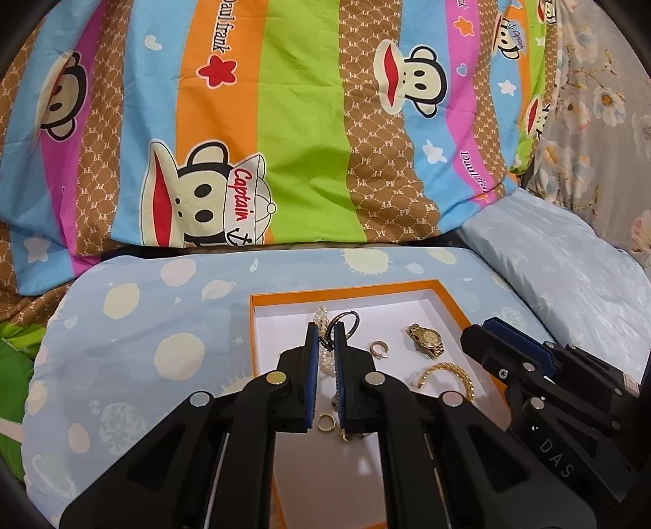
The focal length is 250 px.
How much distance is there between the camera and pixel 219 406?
0.221 feet

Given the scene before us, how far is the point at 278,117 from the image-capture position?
0.342 m

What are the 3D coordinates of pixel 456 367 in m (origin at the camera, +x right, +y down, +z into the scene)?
(0.127, 0.100, 0.204)

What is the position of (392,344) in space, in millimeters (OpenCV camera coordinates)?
(66, 78, 229)

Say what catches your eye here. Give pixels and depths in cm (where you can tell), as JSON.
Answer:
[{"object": "gold watch", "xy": [425, 340], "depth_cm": 22.1}, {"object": "striped monkey-print quilt", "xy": [285, 122], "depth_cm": 34.6}, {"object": "gold chain bracelet", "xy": [448, 374]}, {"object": "dark metal hoop", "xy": [346, 322]}, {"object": "orange tray", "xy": [254, 346], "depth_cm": 18.6}]

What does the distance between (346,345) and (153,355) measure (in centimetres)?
18.8

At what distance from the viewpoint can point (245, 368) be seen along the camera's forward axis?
19.0cm

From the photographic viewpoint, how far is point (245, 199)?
36.0 cm

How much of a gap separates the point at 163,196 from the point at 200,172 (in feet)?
0.221

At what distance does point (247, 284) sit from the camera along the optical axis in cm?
26.5

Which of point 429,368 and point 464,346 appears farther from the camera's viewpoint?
point 429,368

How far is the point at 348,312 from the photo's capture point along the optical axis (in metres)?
0.238

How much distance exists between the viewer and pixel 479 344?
4.56 inches

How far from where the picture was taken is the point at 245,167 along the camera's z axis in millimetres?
345

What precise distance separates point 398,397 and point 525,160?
3.441 feet

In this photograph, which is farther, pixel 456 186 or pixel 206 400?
pixel 456 186

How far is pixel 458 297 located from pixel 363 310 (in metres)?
0.138

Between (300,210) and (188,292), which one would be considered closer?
(188,292)
